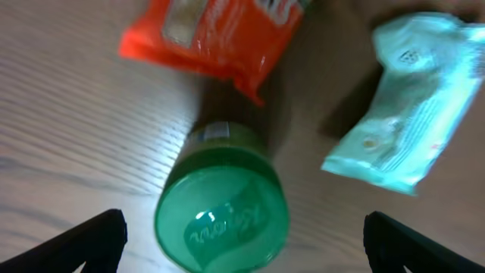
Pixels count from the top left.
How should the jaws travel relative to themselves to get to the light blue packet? Right 11.6cm, up 5.4cm, forward 8.9cm
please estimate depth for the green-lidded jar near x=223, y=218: 12.0cm
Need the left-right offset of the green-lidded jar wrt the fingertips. Left 0.9cm
